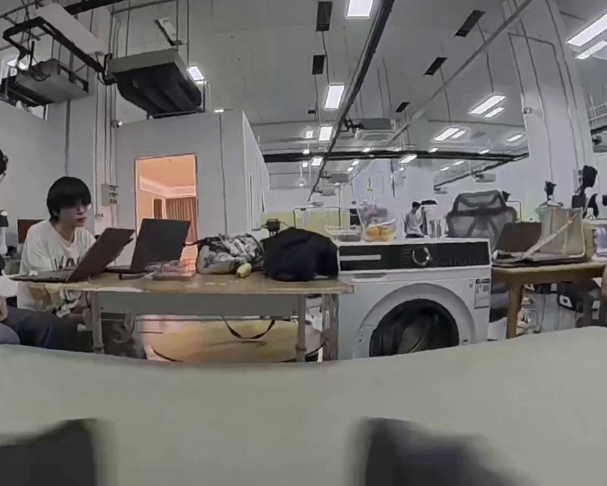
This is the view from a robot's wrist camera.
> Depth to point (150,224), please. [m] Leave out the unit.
1.30
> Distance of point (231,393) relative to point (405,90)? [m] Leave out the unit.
9.21
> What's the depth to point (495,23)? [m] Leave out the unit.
6.39
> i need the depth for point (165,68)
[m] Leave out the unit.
4.61
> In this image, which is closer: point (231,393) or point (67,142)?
point (231,393)
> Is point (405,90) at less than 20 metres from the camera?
yes
